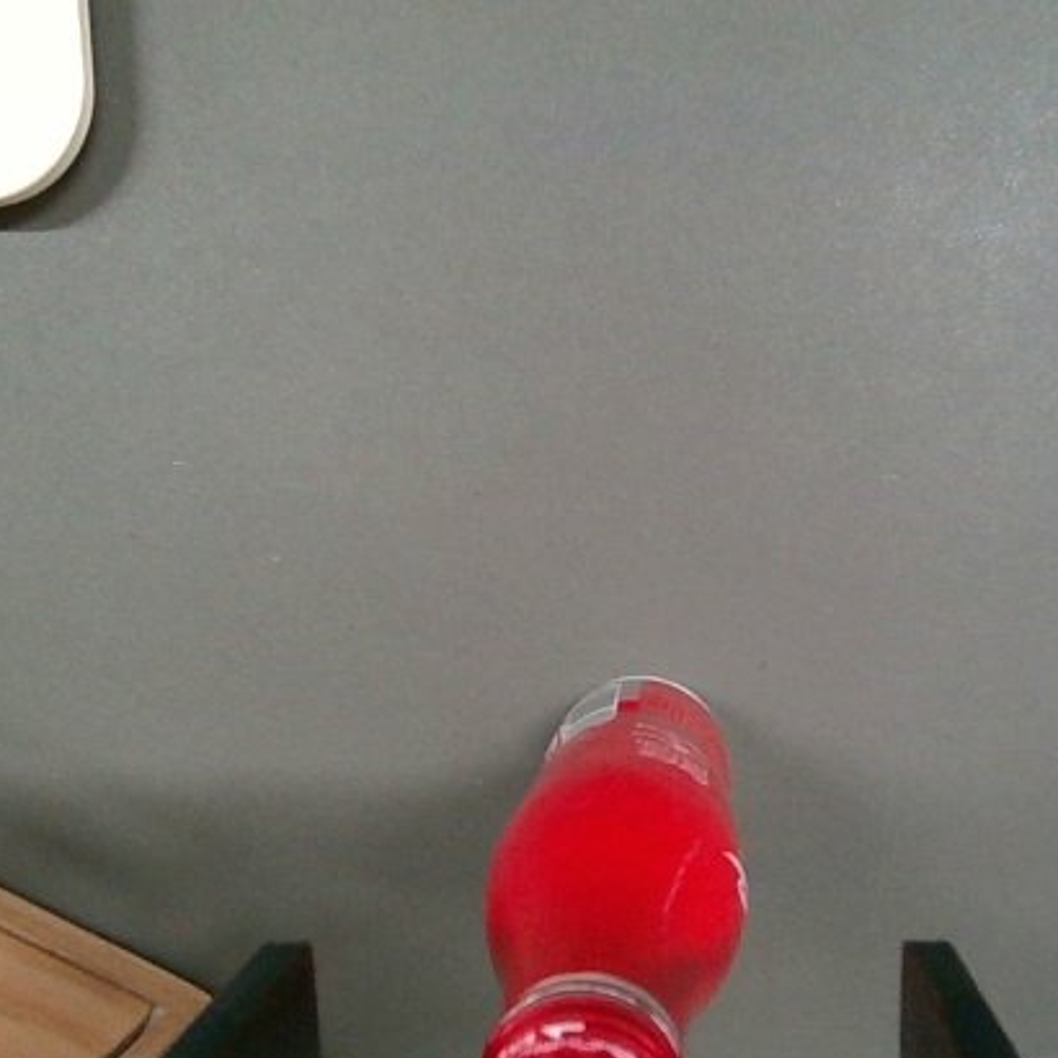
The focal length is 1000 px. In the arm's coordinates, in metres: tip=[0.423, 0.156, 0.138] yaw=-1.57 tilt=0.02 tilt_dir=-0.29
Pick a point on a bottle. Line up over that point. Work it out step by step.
Bottle: at (615, 888)
Where the gripper would land: (597, 962)
Offset right in the picture ≈ 0.002 m
Offset up in the picture ≈ 0.009 m
Picture right, in the arm's axes = (cos(yaw), sin(yaw)) = (cos(-1.57), sin(-1.57)) = (0.001, -1.000)
Picture up, in the arm's axes = (-sin(yaw), cos(yaw)) = (1.000, 0.001)
Move = offset right · picture right + offset up · picture up = 0.002 · (0.001, -1.000) + 0.009 · (1.000, 0.001) = (0.009, -0.002) m
New position = tip + move = (0.423, 0.156) + (0.009, -0.002) = (0.432, 0.154) m
Length of the move = √(0.009² + (-0.002)²) = 0.009 m
Lined up to begin with (within 0.02 m)? 0.009 < 0.02, so yes
